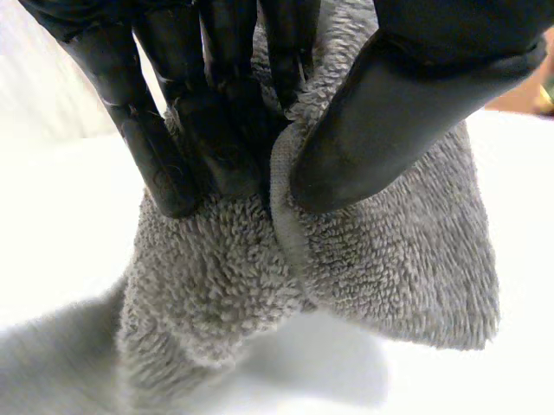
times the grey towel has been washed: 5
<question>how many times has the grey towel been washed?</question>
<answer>5 times</answer>
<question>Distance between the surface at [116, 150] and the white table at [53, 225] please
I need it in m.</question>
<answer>It comes to 0.244 m.</answer>
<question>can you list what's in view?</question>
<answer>there's a grey towel, a black robotic hand gripping it, and a white surface below.</answer>
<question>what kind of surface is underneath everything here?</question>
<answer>it's a plain, bright white surface.</answer>
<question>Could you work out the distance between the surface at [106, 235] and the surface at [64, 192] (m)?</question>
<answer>Best guess: 0.152 m.</answer>
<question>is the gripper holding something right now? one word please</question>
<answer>yes</answer>
